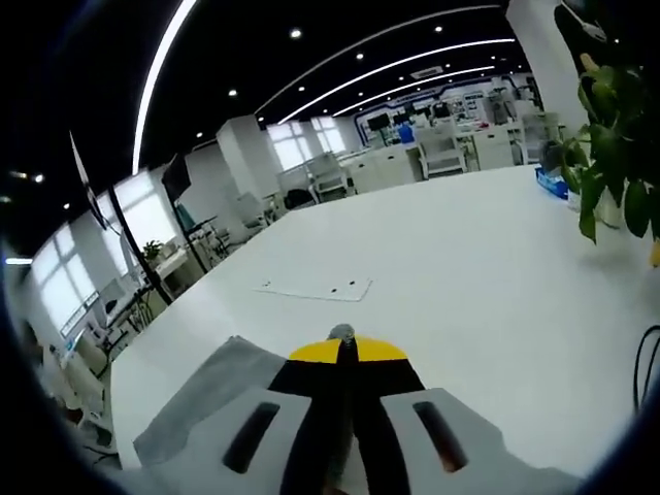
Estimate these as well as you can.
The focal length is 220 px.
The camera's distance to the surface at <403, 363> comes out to 7.7 cm.
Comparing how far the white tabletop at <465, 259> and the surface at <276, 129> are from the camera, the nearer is the white tabletop at <465, 259>.
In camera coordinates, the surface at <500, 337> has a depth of 16.9 cm.
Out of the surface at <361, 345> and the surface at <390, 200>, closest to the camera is the surface at <361, 345>.
